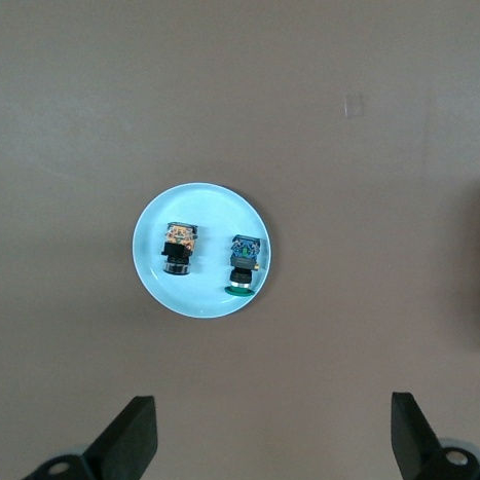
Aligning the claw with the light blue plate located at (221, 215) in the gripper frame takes 98 millimeters left and 77 millimeters up.
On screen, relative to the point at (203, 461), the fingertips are higher.
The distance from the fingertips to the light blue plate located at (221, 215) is 402 millimeters.
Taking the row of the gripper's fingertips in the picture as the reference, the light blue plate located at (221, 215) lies above it.
